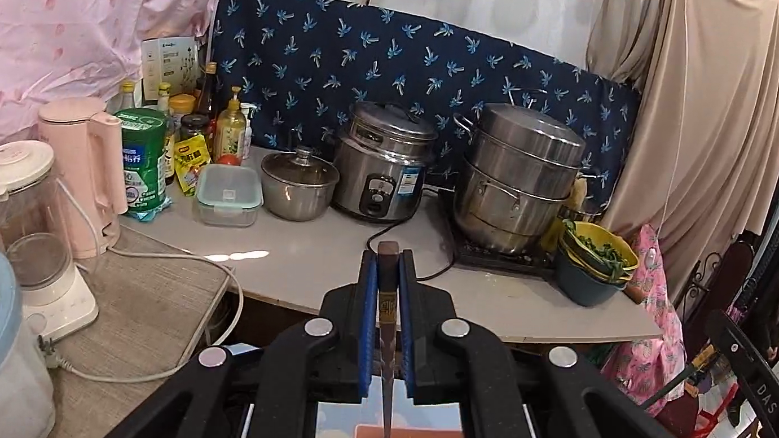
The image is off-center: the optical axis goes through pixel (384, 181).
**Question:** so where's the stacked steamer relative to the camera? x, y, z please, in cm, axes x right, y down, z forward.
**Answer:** (28.2, 1.6, 71.9)

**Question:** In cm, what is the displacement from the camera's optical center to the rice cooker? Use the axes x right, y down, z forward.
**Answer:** (0.0, -0.9, 79.3)

